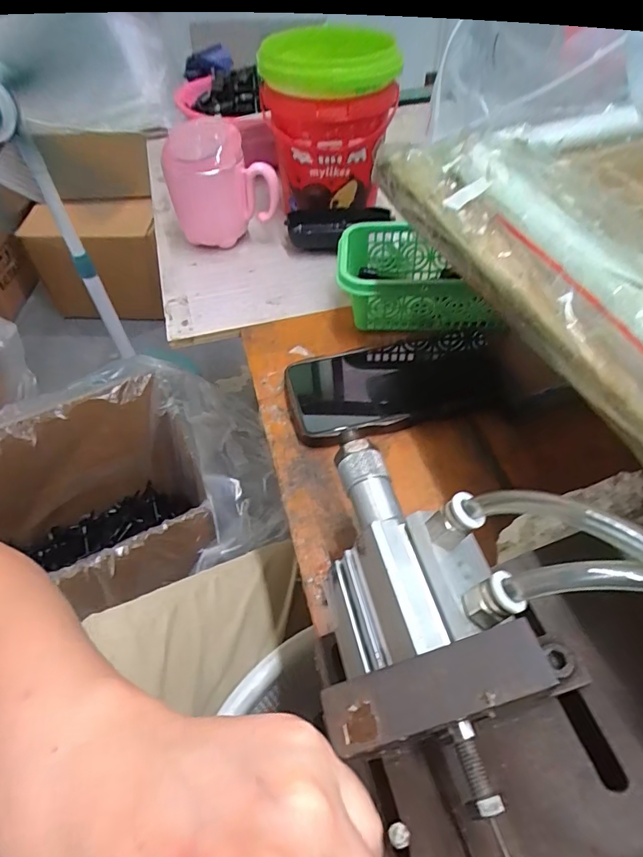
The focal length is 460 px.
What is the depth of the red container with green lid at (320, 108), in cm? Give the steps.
Edge pixels: (329, 25), (329, 207)
Real size ~ 18.8 cm
Apparent size = 207 - 25 = 182 px
Distance = focal length * real size / apparent size = 460 * 18.8 / 182 = 47.5 cm
